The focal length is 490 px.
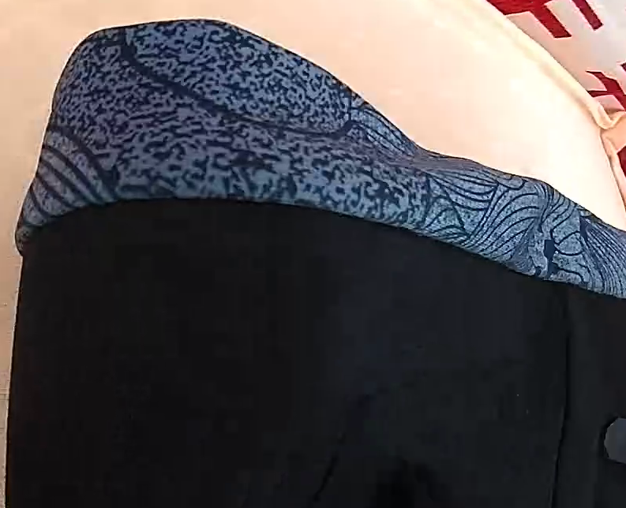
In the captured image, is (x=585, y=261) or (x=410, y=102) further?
(x=410, y=102)

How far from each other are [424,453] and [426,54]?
24.5 centimetres

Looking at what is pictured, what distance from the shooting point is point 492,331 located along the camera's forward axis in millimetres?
138

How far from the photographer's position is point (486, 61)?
1.078ft

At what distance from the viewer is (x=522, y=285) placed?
156mm

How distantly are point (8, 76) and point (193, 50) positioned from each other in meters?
0.106

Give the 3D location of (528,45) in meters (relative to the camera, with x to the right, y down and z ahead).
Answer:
(0.204, -0.190, 0.383)

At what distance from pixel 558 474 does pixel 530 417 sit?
0.098ft

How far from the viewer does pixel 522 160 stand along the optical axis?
1.041ft

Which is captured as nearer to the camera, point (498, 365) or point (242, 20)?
point (498, 365)

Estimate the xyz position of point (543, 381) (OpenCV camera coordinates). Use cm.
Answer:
(8.3, 4.0, 15.3)

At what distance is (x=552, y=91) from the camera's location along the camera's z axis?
1.348 ft

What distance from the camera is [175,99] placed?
0.087m

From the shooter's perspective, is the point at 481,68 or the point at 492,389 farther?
the point at 481,68

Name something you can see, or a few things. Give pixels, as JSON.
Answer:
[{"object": "blue patterned waistband", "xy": [227, 136]}]

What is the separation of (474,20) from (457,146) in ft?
0.453

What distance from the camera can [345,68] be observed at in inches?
9.26

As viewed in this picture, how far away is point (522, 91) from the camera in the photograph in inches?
13.99
